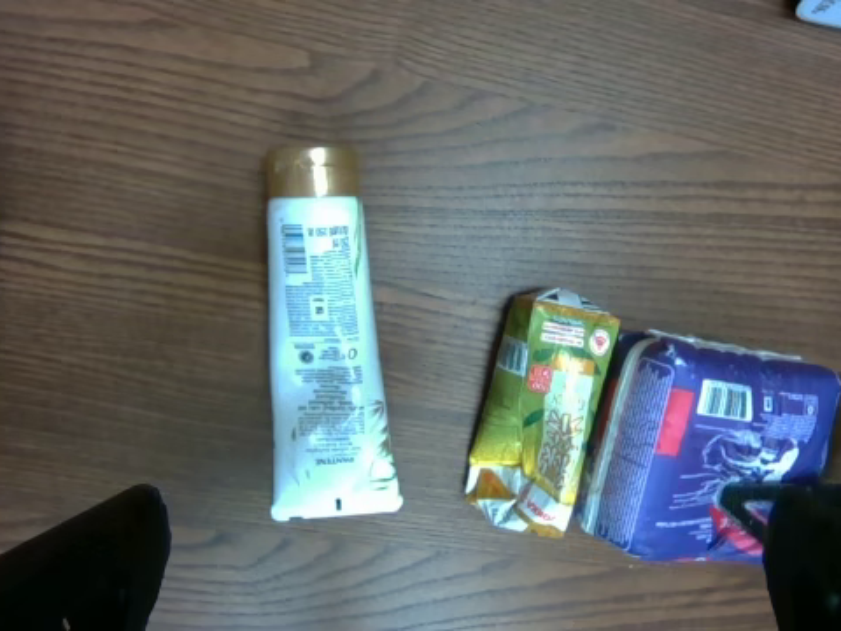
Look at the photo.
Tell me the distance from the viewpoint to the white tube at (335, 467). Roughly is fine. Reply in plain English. Roughly 325 millimetres from the viewpoint.
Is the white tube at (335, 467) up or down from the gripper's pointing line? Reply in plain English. For pointing at the white tube at (335, 467), the required vertical shift in the tool frame is down.
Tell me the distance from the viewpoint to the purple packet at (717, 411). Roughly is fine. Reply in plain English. Roughly 315 millimetres from the viewpoint.
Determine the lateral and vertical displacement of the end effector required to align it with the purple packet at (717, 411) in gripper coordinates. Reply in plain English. You'd move 146 millimetres to the right and 113 millimetres down.
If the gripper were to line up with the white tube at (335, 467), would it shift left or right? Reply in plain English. Left!
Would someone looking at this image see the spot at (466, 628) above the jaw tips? No.
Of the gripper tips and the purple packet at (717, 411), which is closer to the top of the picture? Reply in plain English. The purple packet at (717, 411) is nearer the top of the picture than the gripper tips.
